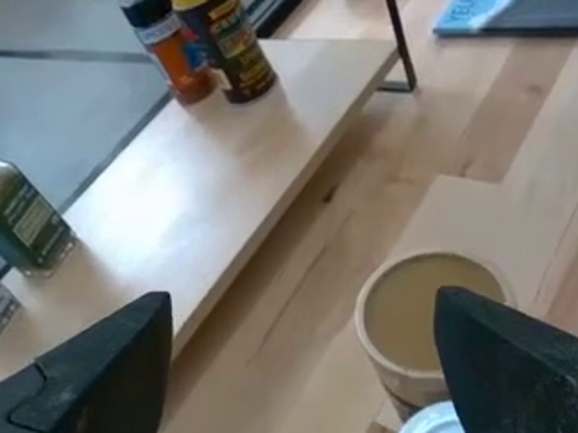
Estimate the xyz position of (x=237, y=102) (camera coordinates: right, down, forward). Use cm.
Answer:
(-4.6, -9.9, 50.5)

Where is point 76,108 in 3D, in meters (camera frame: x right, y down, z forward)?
(-1.104, -0.561, 2.920)

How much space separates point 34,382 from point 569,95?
0.446 meters

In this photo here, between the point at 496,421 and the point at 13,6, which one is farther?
the point at 13,6

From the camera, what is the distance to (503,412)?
0.085m

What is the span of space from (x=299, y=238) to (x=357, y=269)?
57mm

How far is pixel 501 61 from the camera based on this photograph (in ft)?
1.602

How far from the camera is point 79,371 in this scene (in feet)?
0.230

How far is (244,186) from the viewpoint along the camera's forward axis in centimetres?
42.4

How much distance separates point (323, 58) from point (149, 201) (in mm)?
193

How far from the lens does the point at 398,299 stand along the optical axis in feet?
0.780

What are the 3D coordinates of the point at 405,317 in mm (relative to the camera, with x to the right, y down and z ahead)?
(45, 40, 232)

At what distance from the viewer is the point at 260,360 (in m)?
0.374

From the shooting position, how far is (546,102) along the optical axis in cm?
43.7

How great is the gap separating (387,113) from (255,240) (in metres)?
0.180

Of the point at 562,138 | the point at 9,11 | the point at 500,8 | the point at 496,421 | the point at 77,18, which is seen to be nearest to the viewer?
the point at 496,421

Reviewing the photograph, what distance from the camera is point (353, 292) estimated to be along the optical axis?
38.3 centimetres

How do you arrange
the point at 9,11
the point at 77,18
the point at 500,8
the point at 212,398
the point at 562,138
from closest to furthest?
the point at 212,398 < the point at 562,138 < the point at 500,8 < the point at 77,18 < the point at 9,11

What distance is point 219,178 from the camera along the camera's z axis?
1.447 feet

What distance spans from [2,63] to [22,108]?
2.991ft

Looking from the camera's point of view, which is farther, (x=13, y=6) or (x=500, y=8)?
(x=13, y=6)

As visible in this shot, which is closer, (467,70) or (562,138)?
(562,138)

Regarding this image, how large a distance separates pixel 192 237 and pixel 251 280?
5.4cm
